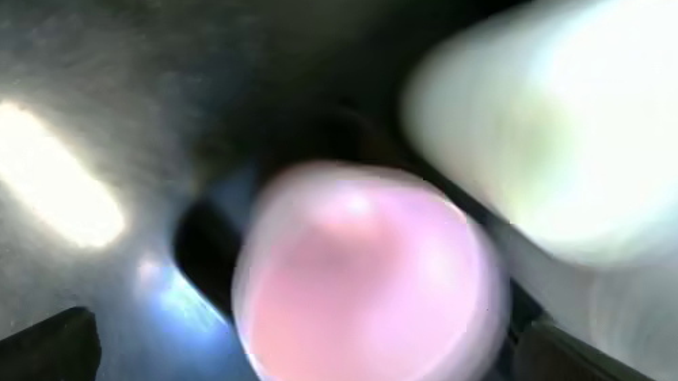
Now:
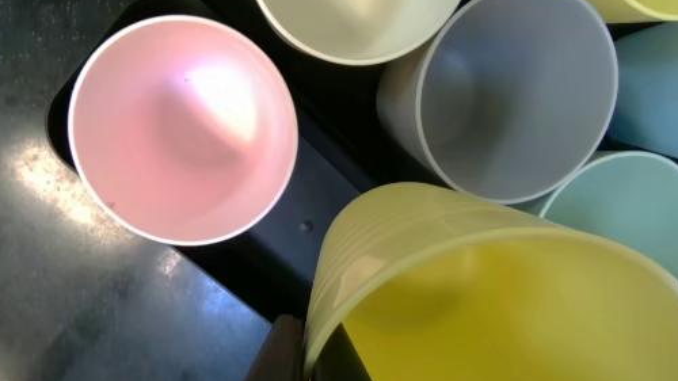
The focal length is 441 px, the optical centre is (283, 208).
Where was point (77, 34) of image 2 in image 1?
[186, 103]
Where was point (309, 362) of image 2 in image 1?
on the gripper
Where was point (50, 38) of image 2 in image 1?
[156, 104]
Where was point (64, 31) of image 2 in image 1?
[172, 98]
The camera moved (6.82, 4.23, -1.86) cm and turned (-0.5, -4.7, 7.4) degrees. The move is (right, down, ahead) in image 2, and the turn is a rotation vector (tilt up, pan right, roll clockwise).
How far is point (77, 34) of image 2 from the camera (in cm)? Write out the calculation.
In image 1: (186, 103)
Lens distortion: small
With the camera's turn undone = (186, 103) rotated by (0.5, 4.7, -7.4) degrees = (210, 111)
Parallax in x = 210 - 77 = 133 px
Pixels from centre = 210 - 283 = -73 px
Depth = (focal length · move right - pixels from centre · move ahead) / parallax = (441 · 6.82 - (-73) · (-1.86)) / 133 = (3007.62 - 135.78) / 133 = 2871.84 / 133 = 21.6 cm
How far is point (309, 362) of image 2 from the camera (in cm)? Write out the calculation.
In image 1: it moves with the camera, so can't triangulate
Estimated depth ≈ 7.8 cm
